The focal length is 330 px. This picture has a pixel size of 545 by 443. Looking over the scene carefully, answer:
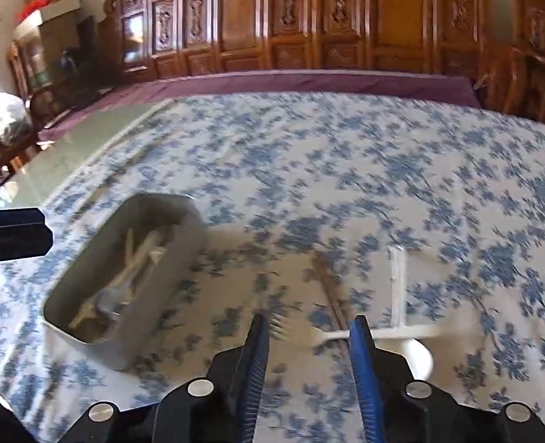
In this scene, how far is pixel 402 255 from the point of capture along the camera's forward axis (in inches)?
13.14

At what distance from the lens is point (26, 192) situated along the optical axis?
25.77 inches

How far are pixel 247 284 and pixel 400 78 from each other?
3.426 ft

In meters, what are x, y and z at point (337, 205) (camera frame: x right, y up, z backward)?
(0.081, 0.021, -0.414)

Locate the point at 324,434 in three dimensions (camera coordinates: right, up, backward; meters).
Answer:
(0.036, -0.161, -0.213)

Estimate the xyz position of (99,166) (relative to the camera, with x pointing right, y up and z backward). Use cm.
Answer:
(-37.0, 12.0, -63.7)

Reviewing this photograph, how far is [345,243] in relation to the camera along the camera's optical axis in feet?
1.188

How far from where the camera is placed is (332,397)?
23.5 cm

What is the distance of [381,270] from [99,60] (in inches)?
86.44

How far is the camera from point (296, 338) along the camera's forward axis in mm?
284

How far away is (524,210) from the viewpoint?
0.351 meters

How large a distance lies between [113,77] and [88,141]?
129.8cm

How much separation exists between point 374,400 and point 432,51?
1.339 meters

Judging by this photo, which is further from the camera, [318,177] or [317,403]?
[318,177]

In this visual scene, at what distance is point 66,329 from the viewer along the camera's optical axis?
312mm

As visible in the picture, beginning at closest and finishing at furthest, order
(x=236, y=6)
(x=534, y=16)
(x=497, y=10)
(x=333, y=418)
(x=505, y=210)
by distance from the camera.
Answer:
(x=333, y=418)
(x=505, y=210)
(x=534, y=16)
(x=497, y=10)
(x=236, y=6)

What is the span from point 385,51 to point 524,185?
973 mm

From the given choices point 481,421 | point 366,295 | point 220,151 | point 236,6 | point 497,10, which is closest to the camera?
point 481,421

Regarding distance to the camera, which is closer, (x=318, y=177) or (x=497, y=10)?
(x=318, y=177)

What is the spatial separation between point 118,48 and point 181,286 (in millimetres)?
1925

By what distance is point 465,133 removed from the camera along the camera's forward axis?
1.704 feet

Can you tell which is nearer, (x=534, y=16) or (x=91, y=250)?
(x=91, y=250)

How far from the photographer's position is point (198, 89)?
129.0 centimetres
